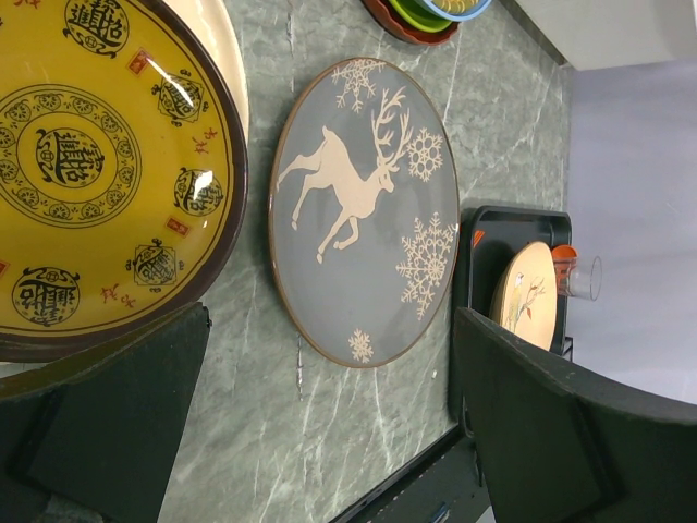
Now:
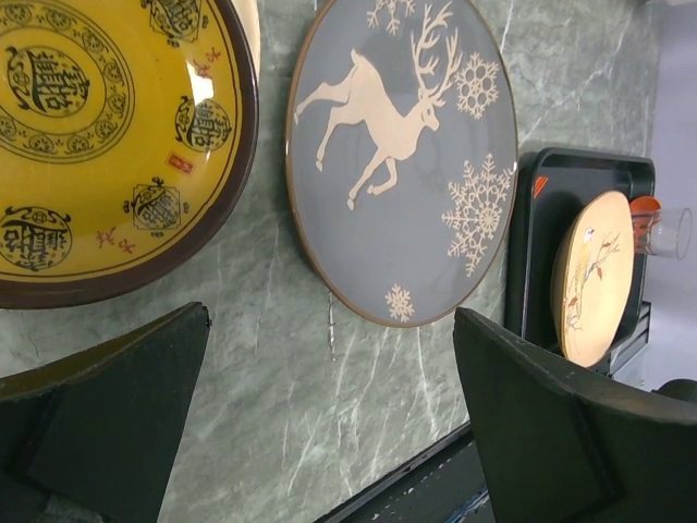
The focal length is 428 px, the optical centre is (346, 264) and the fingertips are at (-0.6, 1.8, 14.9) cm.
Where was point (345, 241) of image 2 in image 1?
[314, 290]
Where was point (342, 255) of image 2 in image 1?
[312, 303]
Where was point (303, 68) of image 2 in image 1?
[285, 142]
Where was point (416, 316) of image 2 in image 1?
[375, 357]
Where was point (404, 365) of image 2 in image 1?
[363, 403]
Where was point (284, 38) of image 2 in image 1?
[266, 115]
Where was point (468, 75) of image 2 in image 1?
[418, 145]
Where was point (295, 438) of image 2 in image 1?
[265, 476]
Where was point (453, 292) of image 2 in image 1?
[407, 334]
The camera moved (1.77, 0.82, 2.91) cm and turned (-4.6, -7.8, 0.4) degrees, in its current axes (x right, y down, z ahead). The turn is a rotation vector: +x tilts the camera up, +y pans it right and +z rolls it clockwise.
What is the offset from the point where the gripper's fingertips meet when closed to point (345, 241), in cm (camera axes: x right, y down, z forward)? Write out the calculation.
Match in image 1: (314, 290)
Lens distortion: small
Without the rotation = (314, 290) rotated by (4.6, 7.8, -0.4) degrees = (372, 256)
Disparity in x = 372 − 345 = 27 px
Pixels from centre = 372 − 346 = 26 px
Depth = (focal length × move right − pixels from centre × move ahead) / disparity = (428 × 1.77 − 26 × 2.91) / 27 = (757.56 − 75.66) / 27 = 681.9 / 27 = 25.3 cm
Right of the camera = (x − centre x) × depth / focal length = (345 − 346) × 25.3 / 428 = -0.1 cm
Down from the camera = (y − centre y) × depth / focal length = (241 − 264) × 25.3 / 428 = -1.4 cm
Offset = (right, down, depth) − fingertips = (-0.1, -1.4, 25.3) − (-0.6, 1.8, 14.9) = (0.5, -3.2, 10.4) cm
Between the fingers? no
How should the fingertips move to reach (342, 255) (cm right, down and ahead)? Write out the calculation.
Match in image 1: (312, 303)
Lens distortion: small
Without the rotation = (312, 303) rotated by (4.6, 7.8, -0.4) degrees = (371, 268)
Disparity in x = 371 − 342 = 29 px
Pixels from centre = 371 − 346 = 25 px
Depth = (focal length × move right − pixels from centre × move ahead) / disparity = (428 × 1.77 − 25 × 2.91) / 29 = (757.56 − 72.75) / 29 = 684.81 / 29 = 23.6 cm
Right of the camera = (x − centre x) × depth / focal length = (342 − 346) × 23.6 / 428 = -0.2 cm
Down from the camera = (y − centre y) × depth / focal length = (255 − 264) × 23.6 / 428 = -0.5 cm
Offset = (right, down, depth) − fingertips = (-0.2, -0.5, 23.6) − (-0.6, 1.8, 14.9) = (0.4, -2.3, 8.7) cm
Between the fingers? no
